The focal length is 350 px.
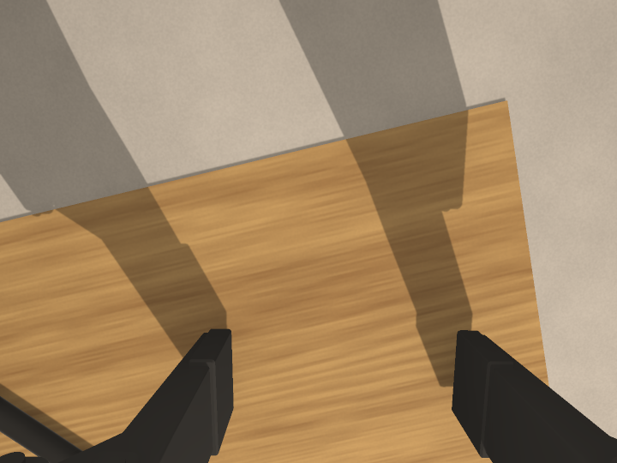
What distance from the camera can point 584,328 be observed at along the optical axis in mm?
107

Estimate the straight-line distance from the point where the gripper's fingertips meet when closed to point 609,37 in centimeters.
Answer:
11.9

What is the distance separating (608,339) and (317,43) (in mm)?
125

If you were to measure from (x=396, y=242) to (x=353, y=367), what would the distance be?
41 mm

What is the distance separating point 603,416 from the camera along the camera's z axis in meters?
0.111

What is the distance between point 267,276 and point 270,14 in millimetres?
73

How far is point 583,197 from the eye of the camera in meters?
0.101

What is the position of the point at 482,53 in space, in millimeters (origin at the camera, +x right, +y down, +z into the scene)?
(48, -49, 95)

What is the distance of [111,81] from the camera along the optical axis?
9.5 centimetres

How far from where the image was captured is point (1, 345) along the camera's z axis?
0.345 feet

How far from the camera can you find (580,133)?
0.322 feet

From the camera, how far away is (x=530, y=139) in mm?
98

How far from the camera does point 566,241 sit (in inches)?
4.04

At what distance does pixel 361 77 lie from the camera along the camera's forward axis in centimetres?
9.6

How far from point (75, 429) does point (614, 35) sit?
0.643ft

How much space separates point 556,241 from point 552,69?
0.049 meters

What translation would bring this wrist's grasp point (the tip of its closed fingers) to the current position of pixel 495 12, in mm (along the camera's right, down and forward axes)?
(40, -101, -9)

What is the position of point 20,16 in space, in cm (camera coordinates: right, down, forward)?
(-7.7, -5.8, 9.3)

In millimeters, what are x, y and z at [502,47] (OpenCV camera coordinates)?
(53, -50, 95)

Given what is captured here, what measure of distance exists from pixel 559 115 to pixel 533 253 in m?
0.040
